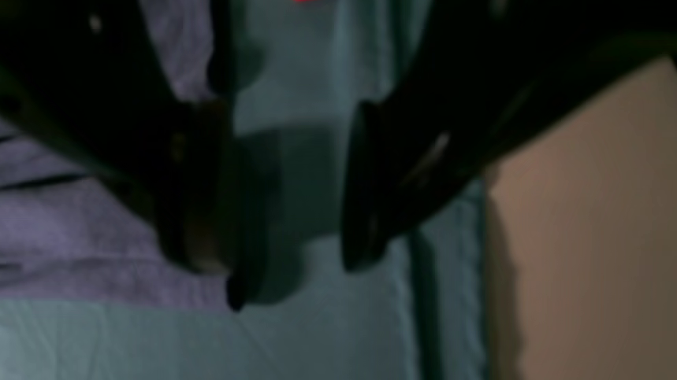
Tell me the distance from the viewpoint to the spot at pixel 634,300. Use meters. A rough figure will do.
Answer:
Roughly 0.16 meters.
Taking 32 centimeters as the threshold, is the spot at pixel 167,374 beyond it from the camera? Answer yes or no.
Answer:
no
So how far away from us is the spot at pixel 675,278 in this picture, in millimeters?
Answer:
About 152 millimeters from the camera.
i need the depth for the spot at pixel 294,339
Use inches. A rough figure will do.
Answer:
I'd estimate 8 inches.
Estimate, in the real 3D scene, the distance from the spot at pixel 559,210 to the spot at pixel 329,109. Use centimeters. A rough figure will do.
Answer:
Roughly 11 centimeters.
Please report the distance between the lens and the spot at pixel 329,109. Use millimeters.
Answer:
Depth: 209 millimeters.
